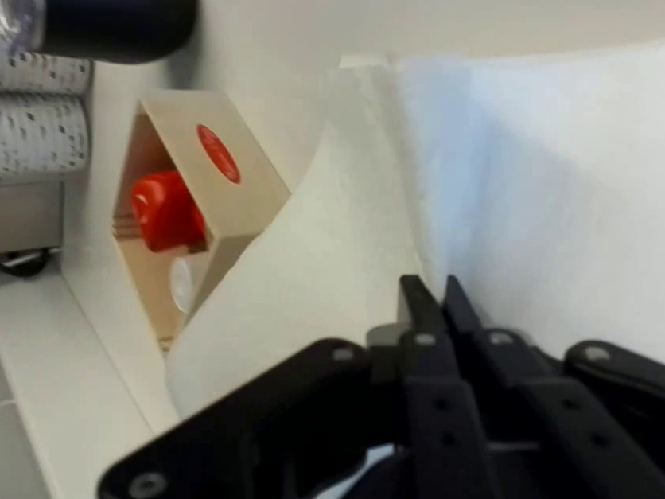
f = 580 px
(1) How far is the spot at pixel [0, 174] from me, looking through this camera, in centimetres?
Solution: About 61.0 cm.
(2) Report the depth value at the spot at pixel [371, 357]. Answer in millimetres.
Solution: Somewhere near 129 mm.
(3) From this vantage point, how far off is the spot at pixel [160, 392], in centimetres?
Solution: Estimated at 57.9 cm.
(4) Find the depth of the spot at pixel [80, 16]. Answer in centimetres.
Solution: Estimated at 36.9 cm.
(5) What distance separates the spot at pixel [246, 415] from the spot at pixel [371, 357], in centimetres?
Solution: 3.7 cm or so.
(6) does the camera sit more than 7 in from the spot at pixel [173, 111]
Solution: Yes
